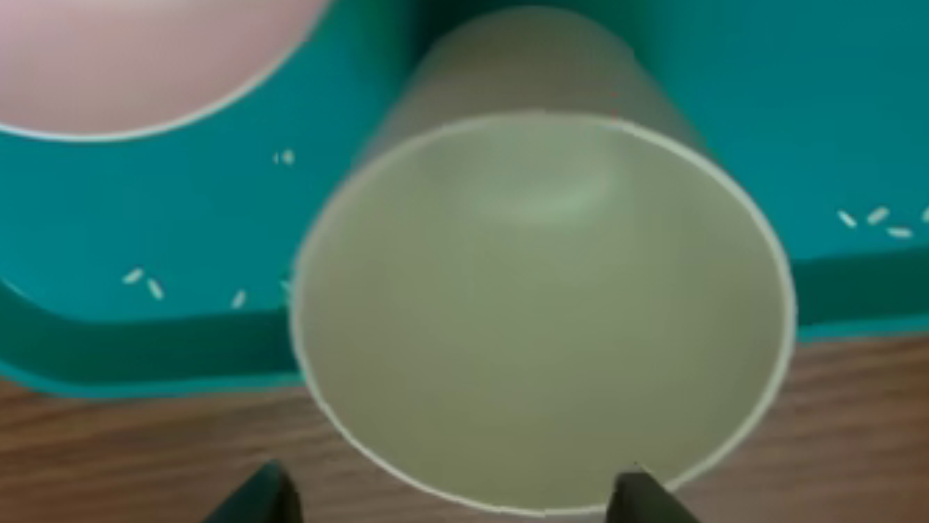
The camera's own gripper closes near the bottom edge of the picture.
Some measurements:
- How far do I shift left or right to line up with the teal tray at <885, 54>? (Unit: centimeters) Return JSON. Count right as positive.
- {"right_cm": 9.8}
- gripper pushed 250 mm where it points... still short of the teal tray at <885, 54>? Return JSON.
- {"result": false}
